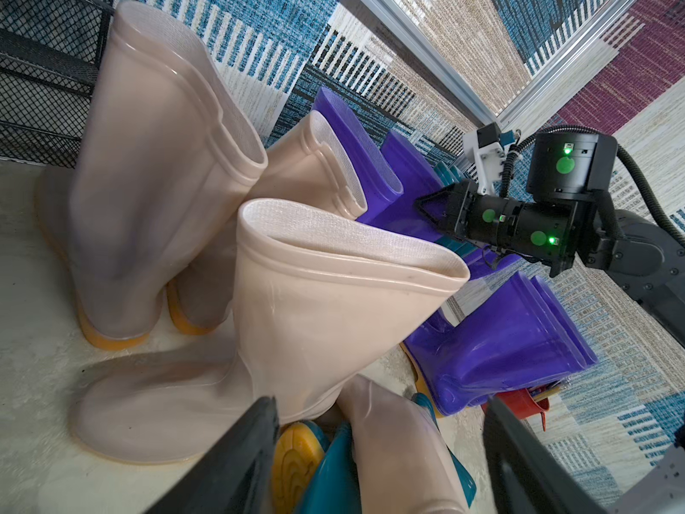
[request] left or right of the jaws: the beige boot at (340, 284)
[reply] Easy: left.
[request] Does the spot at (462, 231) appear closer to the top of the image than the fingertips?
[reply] Yes.
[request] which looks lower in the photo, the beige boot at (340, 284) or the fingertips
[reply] In the photo, the fingertips appear lower than the beige boot at (340, 284).
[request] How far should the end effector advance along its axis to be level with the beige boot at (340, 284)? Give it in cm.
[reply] It's 8.3 centimeters.
